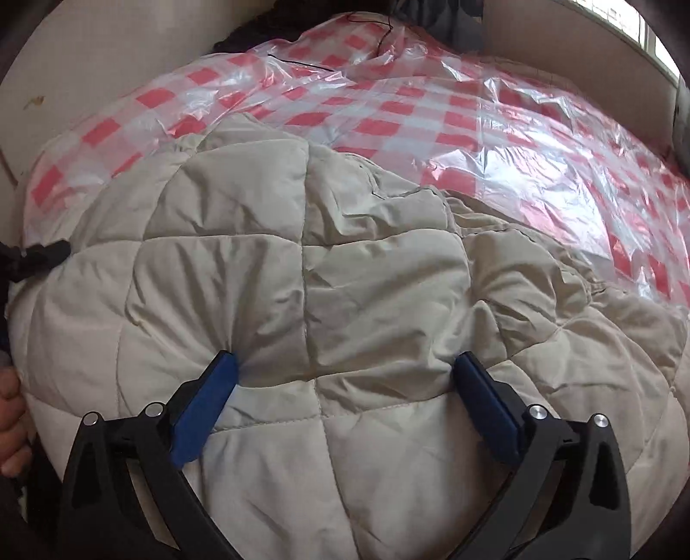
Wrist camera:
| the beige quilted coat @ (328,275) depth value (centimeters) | 12 |
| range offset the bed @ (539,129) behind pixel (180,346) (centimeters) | 24 |
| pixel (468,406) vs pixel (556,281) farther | pixel (556,281) |
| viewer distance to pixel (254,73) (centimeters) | 41 |
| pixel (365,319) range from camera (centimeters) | 11 |
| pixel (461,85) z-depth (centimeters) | 42 |
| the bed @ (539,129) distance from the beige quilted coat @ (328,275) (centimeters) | 53 |
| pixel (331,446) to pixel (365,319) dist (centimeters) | 5 |
